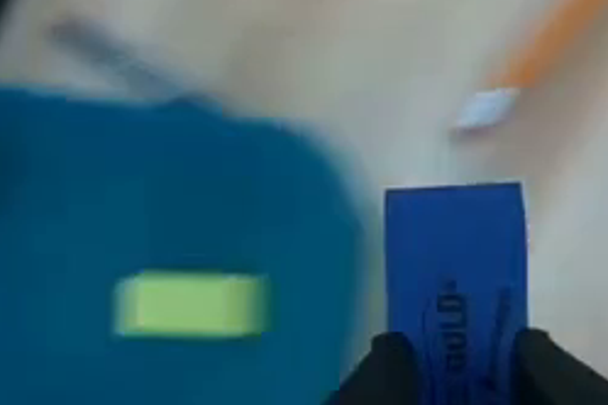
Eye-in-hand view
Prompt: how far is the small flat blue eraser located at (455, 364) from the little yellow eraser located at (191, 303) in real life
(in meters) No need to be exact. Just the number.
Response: 0.19

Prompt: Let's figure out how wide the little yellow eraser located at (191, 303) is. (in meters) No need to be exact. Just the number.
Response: 0.02

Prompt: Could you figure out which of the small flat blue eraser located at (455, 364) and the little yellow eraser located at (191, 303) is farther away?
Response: little yellow eraser

